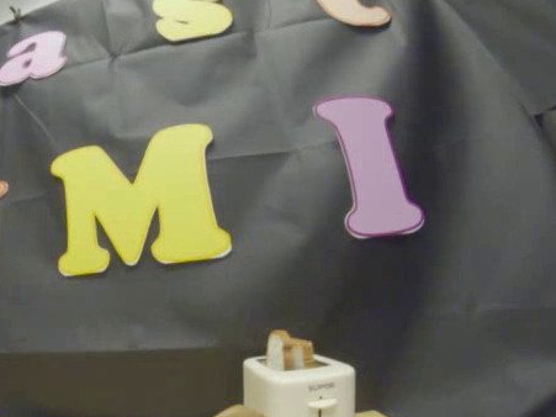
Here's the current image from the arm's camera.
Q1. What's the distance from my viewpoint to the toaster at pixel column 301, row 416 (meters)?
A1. I'd say 0.444m.

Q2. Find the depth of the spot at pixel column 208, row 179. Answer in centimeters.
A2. Looks like 77.2cm.

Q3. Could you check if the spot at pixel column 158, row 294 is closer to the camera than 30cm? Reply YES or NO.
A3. NO.

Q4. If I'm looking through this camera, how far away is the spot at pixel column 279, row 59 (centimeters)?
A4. 86.9cm from the camera.

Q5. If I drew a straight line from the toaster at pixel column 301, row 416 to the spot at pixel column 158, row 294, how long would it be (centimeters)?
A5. ~38.0cm

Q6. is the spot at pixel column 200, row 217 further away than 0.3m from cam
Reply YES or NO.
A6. YES.

